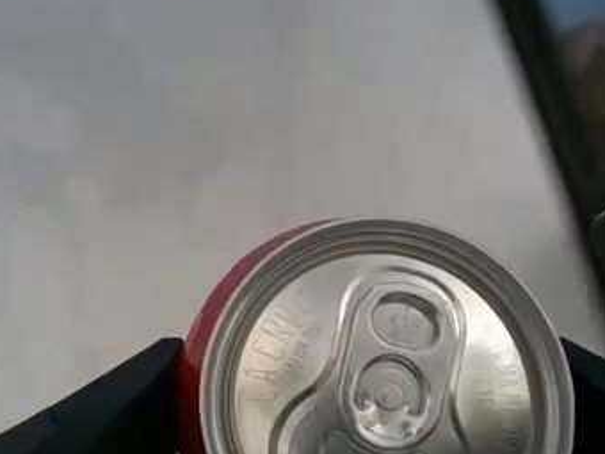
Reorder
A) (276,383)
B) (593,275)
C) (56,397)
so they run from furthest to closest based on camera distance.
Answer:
1. (593,275)
2. (56,397)
3. (276,383)

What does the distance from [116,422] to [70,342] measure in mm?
135

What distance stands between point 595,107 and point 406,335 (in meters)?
0.20

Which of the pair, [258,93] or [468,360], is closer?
[468,360]

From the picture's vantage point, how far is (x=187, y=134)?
0.22 metres

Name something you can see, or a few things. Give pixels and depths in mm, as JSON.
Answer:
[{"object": "red aluminium strawberry soda can", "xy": [372, 401], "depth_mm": 81}]

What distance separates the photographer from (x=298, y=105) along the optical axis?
0.23 meters

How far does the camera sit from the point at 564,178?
0.23 m

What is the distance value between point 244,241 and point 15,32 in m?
0.12

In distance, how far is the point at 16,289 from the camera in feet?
0.65

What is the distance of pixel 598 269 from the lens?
0.720 ft

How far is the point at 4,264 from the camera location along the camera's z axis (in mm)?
201

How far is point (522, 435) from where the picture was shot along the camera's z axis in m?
0.08

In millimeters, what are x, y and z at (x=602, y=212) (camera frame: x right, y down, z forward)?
(113, -5, 223)

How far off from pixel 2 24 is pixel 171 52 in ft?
0.23

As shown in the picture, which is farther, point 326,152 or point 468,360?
point 326,152

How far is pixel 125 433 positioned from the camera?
76mm

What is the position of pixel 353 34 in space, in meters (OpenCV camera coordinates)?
(0.020, -0.077, 0.240)
